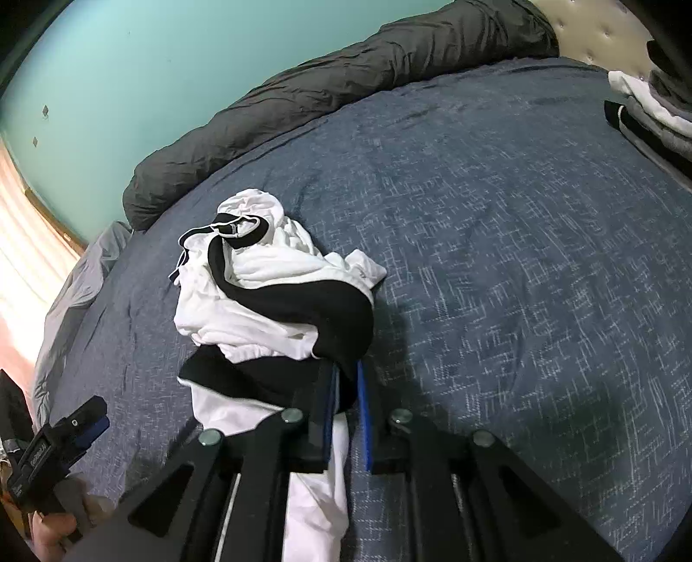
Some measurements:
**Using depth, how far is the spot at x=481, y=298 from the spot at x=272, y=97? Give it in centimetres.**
approximately 82.4 centimetres

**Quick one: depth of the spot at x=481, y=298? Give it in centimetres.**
approximately 15.2 centimetres

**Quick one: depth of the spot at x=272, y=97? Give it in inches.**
approximately 23.8 inches

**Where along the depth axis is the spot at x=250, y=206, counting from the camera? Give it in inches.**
approximately 10.7 inches

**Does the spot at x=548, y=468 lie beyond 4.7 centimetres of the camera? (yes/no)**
yes

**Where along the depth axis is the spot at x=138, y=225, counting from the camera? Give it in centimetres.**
approximately 80.5 centimetres

